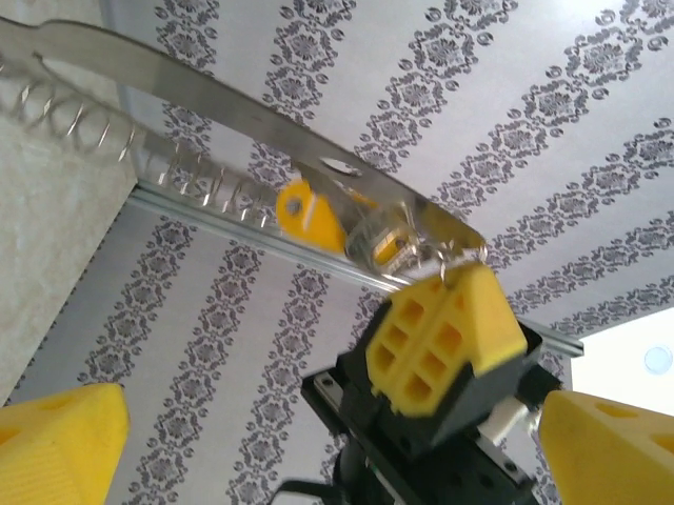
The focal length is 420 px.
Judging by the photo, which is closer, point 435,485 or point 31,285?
point 435,485

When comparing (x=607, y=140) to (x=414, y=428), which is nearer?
(x=414, y=428)

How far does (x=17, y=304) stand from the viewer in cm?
45.7

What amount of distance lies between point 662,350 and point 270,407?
1152mm

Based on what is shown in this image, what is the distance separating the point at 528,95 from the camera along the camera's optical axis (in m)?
0.44

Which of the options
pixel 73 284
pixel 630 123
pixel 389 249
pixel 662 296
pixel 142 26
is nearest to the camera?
pixel 389 249

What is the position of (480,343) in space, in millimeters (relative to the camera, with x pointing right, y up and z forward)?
(53, -31, 146)

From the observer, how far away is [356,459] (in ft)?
0.62

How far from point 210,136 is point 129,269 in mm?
280

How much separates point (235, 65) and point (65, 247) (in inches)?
12.29

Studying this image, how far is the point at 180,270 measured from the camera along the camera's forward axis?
73.6 centimetres

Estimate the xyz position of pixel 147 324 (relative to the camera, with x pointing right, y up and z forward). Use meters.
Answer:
(-0.301, -0.114, 0.683)

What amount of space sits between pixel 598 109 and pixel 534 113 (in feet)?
0.20

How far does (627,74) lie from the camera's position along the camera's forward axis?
397mm

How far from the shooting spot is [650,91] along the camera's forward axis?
0.41m

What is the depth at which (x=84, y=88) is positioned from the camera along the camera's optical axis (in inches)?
17.10

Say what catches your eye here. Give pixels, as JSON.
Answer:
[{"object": "keyring", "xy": [314, 218]}]

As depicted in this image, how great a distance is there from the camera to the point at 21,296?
45.8 cm
